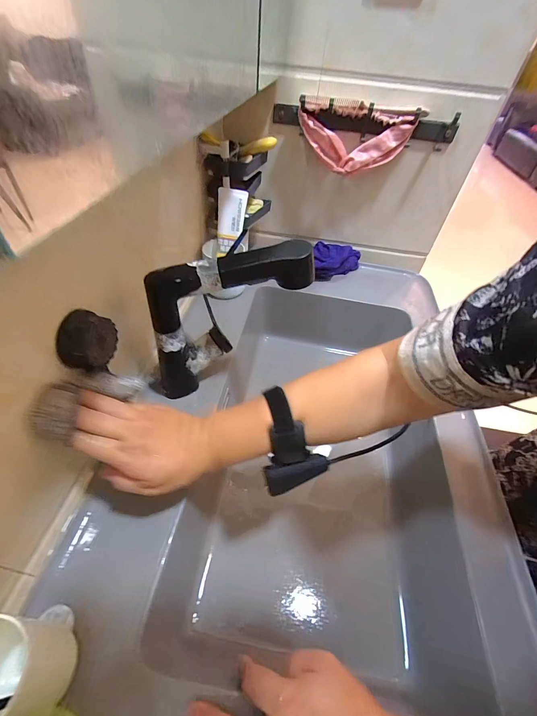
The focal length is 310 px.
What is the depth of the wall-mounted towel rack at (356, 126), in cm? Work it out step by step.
Edge pixels: (272, 112), (457, 132)
Physical size ≈ 34.6 cm
Size in the image = √((457 − 272)² + (132 − 112)²) = 186 px
Distance from the camera = focal length × physical size ÷ size in the image = 310 × 34.6 ÷ 186 = 57.7 cm
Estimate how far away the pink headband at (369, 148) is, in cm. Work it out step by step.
Edge pixels: (297, 114), (417, 125)
Physical size ≈ 22.6 cm
Size in the image = √((417 − 297)² + (125 − 114)²) = 121 px
Distance from the camera = focal length × physical size ÷ size in the image = 310 × 22.6 ÷ 121 = 57.9 cm
